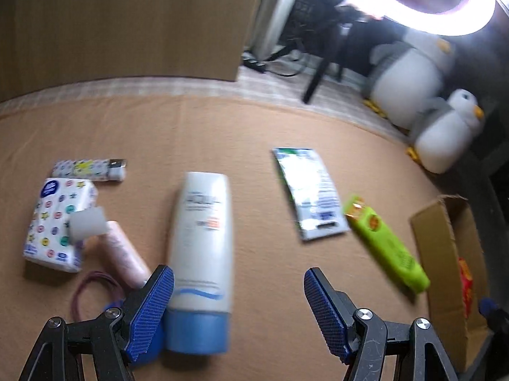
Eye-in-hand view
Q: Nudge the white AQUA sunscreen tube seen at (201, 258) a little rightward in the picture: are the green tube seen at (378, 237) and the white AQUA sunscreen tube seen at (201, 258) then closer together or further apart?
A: Closer together
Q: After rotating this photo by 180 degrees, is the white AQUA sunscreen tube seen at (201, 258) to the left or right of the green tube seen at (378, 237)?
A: Right
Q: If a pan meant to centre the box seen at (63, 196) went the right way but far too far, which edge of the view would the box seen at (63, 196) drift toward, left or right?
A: Right
